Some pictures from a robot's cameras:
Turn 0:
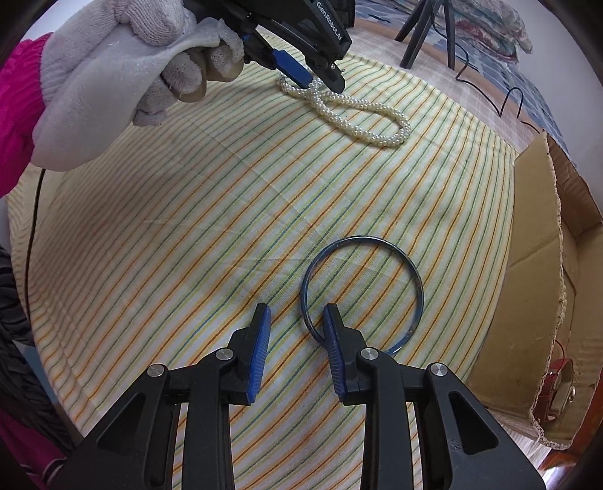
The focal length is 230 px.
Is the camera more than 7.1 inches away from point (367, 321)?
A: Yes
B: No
B
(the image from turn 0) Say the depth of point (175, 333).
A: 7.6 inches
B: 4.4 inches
B
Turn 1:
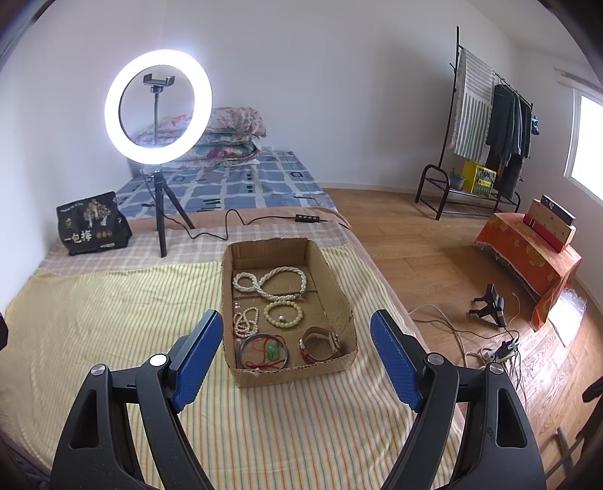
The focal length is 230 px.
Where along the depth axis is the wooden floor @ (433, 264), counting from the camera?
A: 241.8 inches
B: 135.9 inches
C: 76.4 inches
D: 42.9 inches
D
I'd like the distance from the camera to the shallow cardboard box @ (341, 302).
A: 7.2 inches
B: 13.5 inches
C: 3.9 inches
B
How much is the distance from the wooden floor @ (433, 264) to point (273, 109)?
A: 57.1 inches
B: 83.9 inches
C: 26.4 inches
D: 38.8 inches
A
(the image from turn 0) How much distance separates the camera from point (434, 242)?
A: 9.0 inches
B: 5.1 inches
B
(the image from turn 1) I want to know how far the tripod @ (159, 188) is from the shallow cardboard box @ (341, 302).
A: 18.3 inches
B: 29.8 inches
A
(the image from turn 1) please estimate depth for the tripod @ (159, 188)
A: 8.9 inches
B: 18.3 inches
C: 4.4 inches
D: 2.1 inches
B
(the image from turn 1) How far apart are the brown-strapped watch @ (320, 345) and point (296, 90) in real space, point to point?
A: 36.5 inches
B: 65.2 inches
B
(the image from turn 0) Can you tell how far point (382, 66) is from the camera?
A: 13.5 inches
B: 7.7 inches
B
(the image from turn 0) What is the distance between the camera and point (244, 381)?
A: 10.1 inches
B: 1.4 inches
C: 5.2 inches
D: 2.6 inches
D
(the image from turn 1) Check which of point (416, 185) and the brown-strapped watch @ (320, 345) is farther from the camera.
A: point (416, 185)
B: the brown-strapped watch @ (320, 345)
A
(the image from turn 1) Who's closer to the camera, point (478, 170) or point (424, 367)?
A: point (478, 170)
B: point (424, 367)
B
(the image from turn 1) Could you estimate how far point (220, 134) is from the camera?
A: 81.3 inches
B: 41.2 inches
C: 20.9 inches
B
